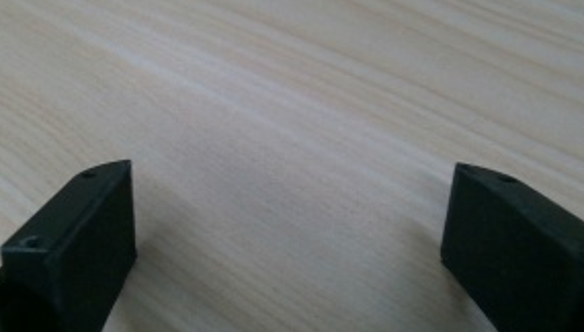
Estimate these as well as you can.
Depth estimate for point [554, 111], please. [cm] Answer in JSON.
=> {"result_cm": 13.3}
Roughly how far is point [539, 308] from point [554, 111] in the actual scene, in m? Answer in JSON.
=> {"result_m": 0.085}
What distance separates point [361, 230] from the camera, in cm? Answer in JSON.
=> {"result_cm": 11.1}
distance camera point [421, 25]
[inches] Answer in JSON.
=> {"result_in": 5.7}
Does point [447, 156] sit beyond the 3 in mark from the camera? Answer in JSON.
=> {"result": true}
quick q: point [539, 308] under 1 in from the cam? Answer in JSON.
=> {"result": false}
